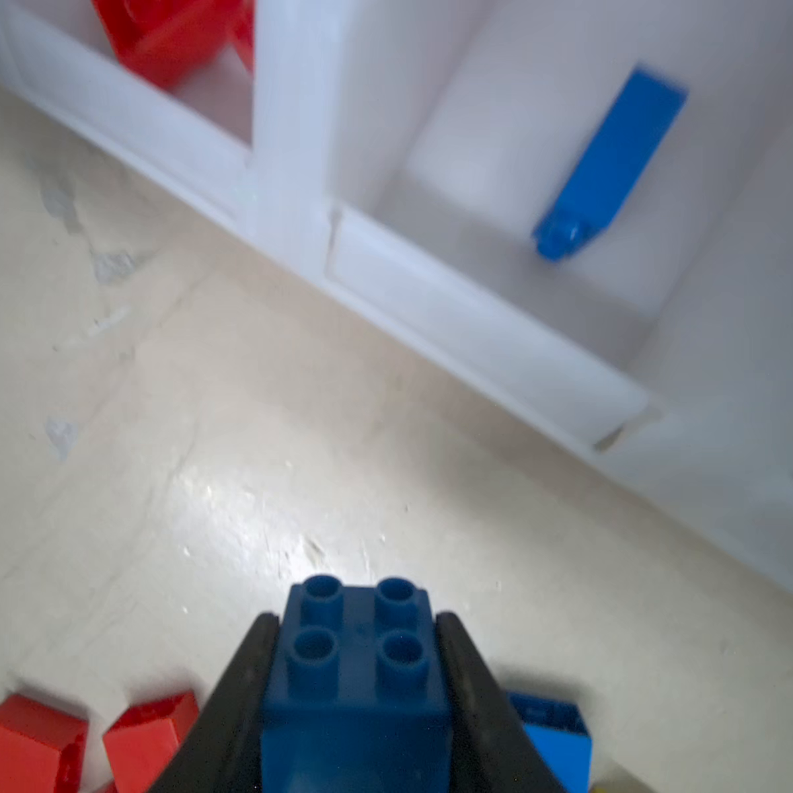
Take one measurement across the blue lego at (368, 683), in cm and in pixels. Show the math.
Actual span ≈ 3.0 cm
Edges: (268, 683), (444, 683)
Span in the image = 444 - 268 = 176 px
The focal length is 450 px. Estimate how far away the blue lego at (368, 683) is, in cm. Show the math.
Depth = focal length * actual span / span in the image = 450 * 3.0 / 176 = 7.7 cm
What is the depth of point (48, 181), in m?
0.188
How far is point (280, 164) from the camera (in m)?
0.112
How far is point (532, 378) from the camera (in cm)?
12.0
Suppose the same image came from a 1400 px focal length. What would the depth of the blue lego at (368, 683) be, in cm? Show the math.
Depth = focal length * actual span / span in the image = 1400 * 3.0 / 176 = 23.9 cm
